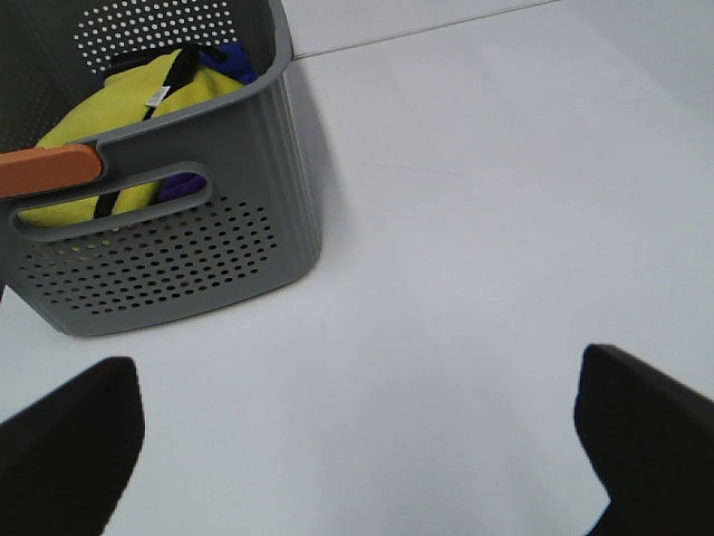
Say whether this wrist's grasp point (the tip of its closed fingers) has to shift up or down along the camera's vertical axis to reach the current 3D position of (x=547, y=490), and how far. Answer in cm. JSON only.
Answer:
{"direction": "down", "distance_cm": 11.3}

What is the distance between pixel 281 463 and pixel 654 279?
296mm

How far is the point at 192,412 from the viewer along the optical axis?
1.265 feet

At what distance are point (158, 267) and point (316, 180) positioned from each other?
18.9 cm

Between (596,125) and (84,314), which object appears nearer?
(84,314)

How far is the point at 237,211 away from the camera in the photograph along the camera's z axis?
35.9 centimetres

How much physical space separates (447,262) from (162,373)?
0.765 ft

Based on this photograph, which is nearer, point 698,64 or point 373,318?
point 373,318

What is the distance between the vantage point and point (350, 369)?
392 millimetres

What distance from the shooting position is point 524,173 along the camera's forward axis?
495mm

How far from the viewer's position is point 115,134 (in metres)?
0.292

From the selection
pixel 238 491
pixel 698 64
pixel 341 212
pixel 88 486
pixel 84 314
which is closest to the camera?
pixel 88 486

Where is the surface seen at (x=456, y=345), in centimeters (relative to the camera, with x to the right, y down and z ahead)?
(7.3, 7.3, 39.3)

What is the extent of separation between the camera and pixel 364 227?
47.6cm

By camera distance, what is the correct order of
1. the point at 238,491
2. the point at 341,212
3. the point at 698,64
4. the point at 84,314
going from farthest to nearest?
the point at 698,64 > the point at 341,212 > the point at 84,314 > the point at 238,491

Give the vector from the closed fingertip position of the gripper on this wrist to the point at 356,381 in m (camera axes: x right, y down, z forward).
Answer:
(0.001, 0.065, 0.264)

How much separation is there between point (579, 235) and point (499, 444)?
18.7 centimetres

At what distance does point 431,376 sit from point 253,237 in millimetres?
157

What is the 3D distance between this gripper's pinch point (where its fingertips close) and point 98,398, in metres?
0.051

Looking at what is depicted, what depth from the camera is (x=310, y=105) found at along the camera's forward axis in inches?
23.64

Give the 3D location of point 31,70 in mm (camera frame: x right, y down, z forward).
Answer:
(-312, -166, 536)

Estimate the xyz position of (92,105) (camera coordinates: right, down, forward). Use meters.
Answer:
(-0.225, -0.118, 0.476)

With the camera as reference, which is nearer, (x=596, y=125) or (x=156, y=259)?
(x=156, y=259)

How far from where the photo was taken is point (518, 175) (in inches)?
19.46

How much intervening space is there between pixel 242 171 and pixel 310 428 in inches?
6.86

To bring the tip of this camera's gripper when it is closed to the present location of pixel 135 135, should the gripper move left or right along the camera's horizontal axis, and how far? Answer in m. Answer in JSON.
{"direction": "left", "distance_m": 0.115}

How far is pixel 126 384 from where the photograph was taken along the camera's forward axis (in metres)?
0.114
